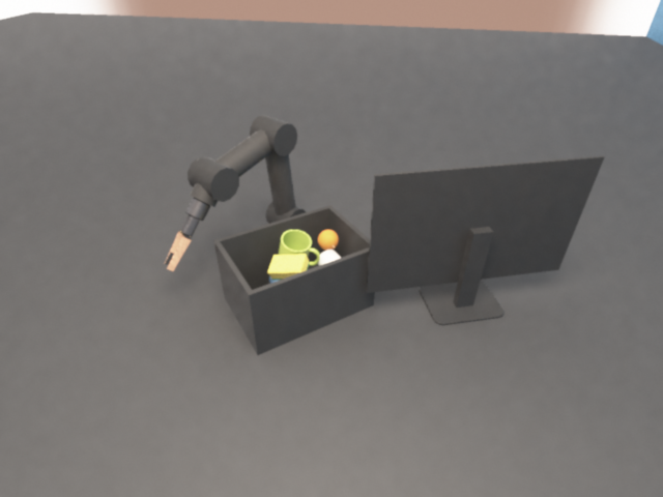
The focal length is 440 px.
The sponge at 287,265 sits 1.17 m from the camera.
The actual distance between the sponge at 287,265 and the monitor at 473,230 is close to 0.51 m.
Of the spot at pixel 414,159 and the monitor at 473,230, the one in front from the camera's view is the monitor at 473,230.
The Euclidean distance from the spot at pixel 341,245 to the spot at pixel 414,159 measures 0.97 m.
